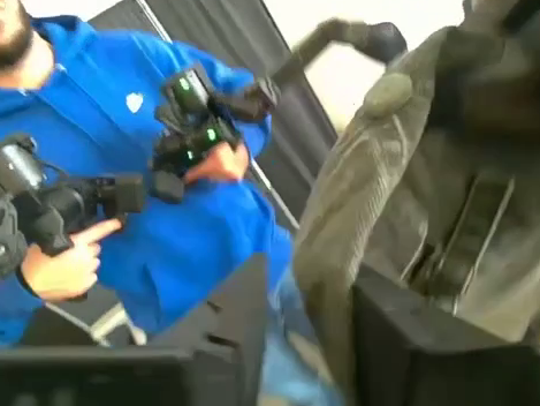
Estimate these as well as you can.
Relative to the camera, the surface at (46, 265) sits at a depth of 520 millimetres.
The blue hoodie near (136, 254) lies at roughly 761 millimetres from the camera.
Depth-wise, the surface at (301, 182) exceeds the surface at (31, 97) by 1655 millimetres.
The distance from the camera to the surface at (195, 223) is 762 millimetres.
